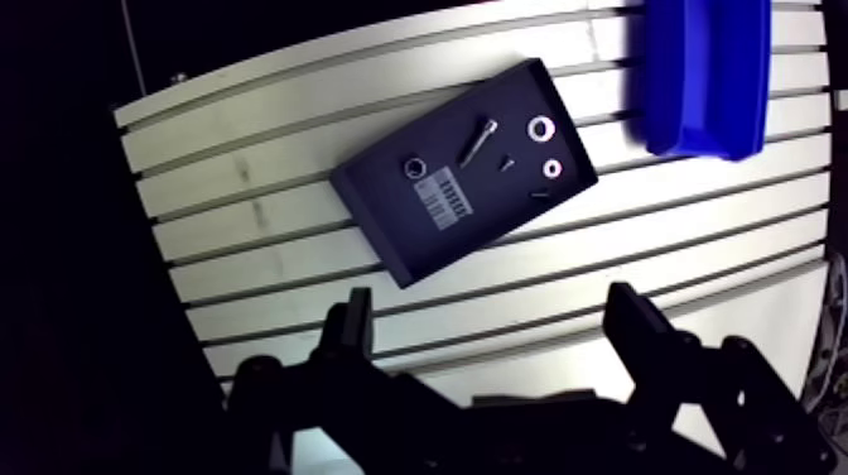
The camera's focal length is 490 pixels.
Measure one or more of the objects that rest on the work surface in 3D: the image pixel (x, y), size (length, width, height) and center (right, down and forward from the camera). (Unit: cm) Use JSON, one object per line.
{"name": "black tray", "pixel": [466, 173], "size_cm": [21.1, 13.3, 3.0], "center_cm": [4.2, -5.5, 42.9]}

